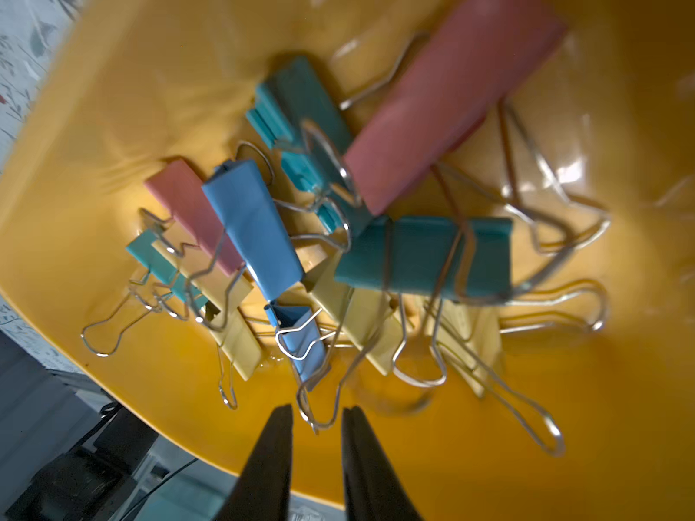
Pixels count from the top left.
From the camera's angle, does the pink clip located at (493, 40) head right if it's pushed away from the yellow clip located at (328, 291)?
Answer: yes
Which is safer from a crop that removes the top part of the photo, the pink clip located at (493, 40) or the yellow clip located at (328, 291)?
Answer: the yellow clip
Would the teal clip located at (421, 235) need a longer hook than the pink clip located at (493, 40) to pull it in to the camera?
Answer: yes
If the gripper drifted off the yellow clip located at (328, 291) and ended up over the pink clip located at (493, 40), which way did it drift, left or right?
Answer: right
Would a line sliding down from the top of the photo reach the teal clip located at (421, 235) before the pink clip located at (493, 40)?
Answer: no
